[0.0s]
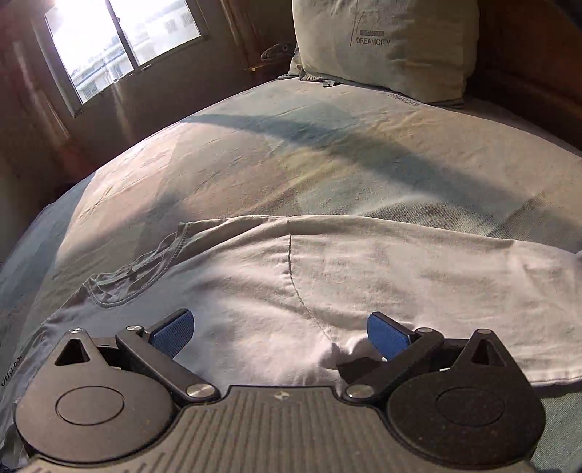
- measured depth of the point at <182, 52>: 1.688 metres
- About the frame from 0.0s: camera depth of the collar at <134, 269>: 0.321 metres
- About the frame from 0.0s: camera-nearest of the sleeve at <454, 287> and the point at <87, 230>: The sleeve at <454, 287>
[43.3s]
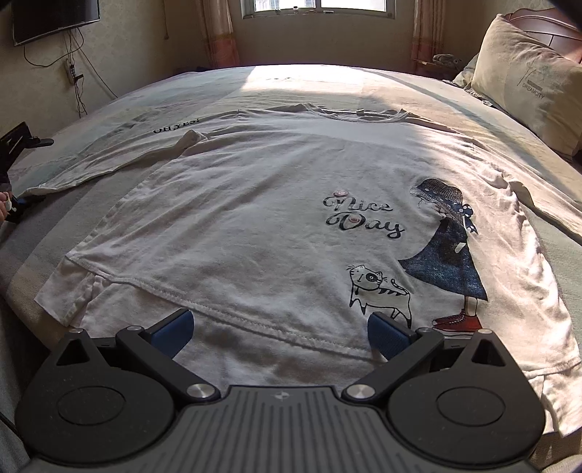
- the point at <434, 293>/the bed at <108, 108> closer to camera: The point at <434, 293>
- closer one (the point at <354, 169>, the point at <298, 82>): The point at <354, 169>
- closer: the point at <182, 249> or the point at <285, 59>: The point at <182, 249>
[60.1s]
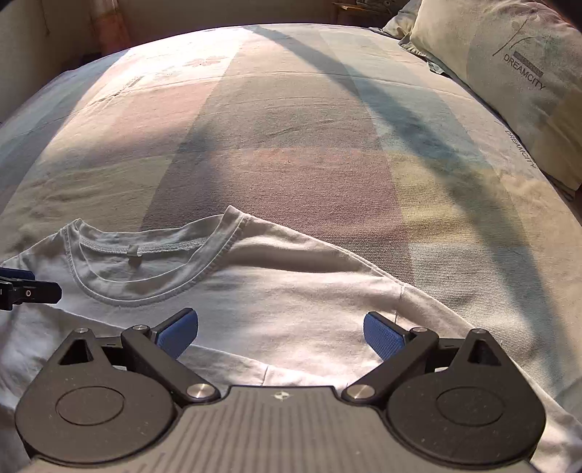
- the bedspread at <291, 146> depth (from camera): 0.286 metres
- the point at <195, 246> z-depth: 0.212 metres
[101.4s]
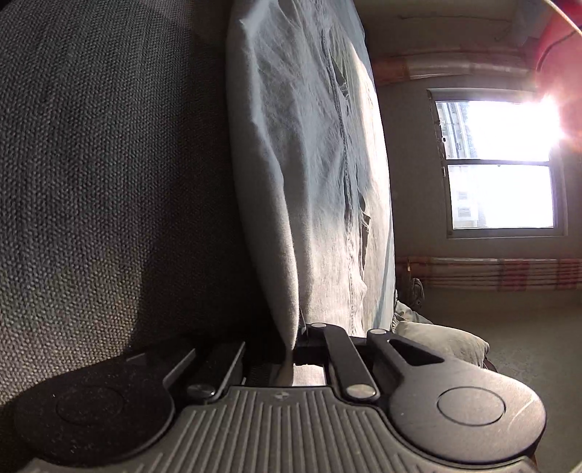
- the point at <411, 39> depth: 1.741 metres
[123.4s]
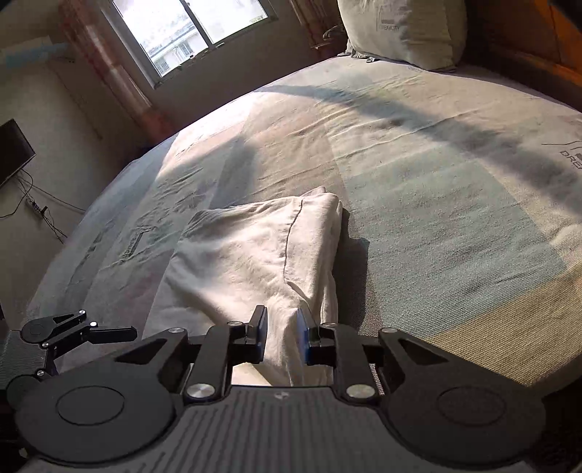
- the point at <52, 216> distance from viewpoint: 1.578 metres
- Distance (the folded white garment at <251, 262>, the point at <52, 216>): 2.231 metres
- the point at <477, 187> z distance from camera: 0.232 metres
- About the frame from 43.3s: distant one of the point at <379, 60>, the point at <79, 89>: The point at <379, 60>
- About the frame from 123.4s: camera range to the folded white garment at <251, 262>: 0.282 metres
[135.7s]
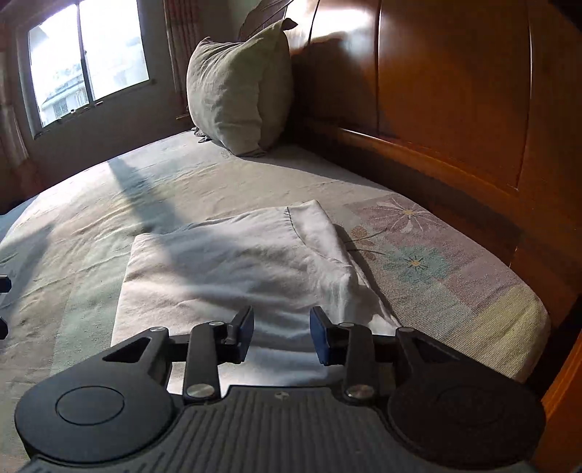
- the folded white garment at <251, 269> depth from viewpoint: 0.241 metres
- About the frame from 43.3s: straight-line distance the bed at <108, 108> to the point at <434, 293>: 1.218 metres
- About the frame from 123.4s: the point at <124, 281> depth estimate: 0.461 metres
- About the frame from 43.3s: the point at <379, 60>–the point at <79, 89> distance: 2.418 metres
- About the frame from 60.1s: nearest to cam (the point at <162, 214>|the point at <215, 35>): The point at <162, 214>
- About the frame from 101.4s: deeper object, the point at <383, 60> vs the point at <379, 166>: The point at <383, 60>
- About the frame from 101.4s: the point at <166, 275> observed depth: 0.088 metres
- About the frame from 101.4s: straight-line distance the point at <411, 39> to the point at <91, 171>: 2.874 metres
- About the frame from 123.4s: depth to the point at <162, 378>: 0.061 metres
